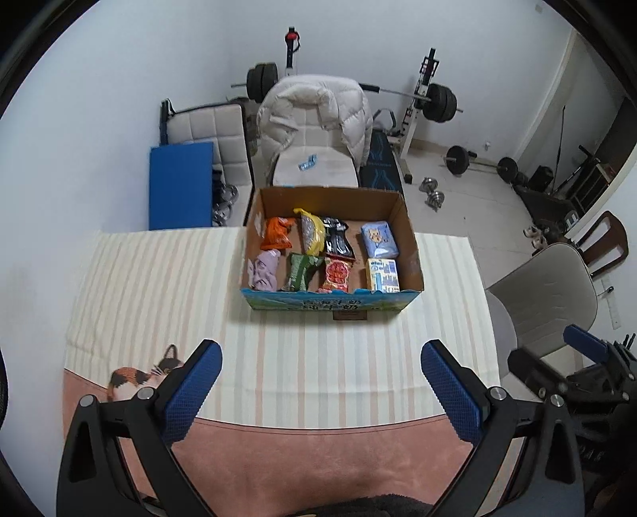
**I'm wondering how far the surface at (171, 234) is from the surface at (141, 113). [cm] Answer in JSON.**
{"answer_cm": 57.4}

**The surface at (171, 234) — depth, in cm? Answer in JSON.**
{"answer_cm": 56.4}

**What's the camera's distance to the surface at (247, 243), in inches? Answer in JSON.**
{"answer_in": 17.6}

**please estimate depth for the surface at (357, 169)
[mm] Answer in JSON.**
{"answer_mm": 1305}

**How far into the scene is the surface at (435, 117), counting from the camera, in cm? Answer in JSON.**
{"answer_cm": 134.2}

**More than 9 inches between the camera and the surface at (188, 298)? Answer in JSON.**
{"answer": true}

